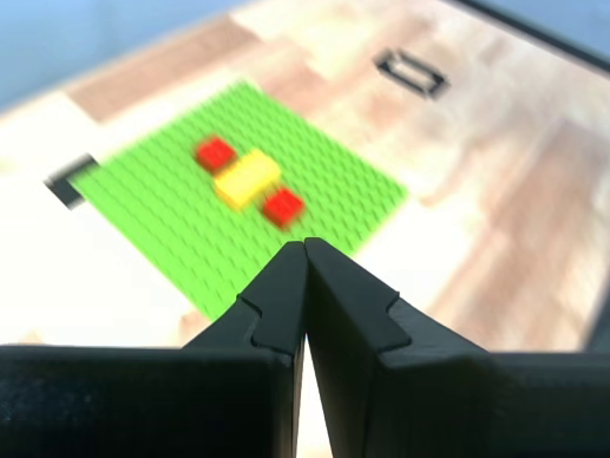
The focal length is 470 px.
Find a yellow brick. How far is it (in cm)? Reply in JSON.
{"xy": [256, 171], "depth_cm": 47.3}
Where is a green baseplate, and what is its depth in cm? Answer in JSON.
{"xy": [151, 189], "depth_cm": 46.8}
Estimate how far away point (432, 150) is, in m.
0.556
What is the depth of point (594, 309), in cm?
43.1
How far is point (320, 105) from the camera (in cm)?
58.9
